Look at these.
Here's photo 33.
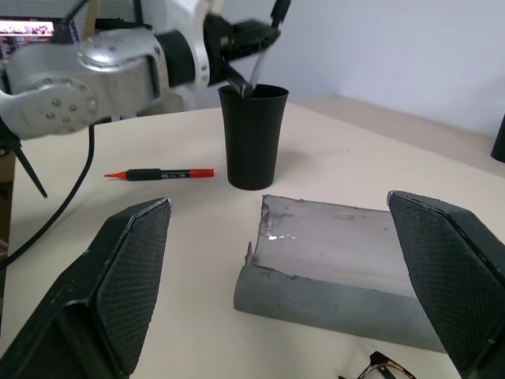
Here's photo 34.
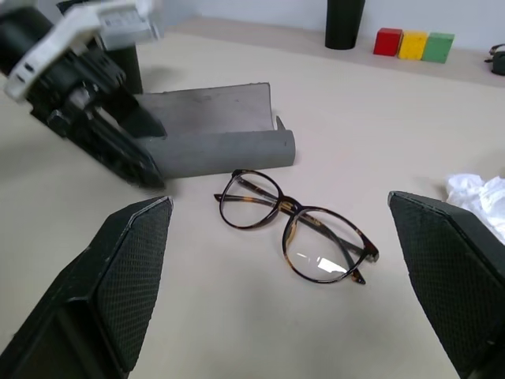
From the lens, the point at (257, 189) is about 26 cm away.
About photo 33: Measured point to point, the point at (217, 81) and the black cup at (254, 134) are 7 cm apart.
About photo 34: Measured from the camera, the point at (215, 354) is 16 cm away.
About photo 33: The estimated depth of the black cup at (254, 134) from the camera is 34 cm.
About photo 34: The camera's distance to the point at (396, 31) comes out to 56 cm.
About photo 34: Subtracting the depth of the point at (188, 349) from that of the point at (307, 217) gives 7 cm.
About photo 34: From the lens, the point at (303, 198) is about 26 cm away.
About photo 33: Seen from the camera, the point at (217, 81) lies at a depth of 30 cm.
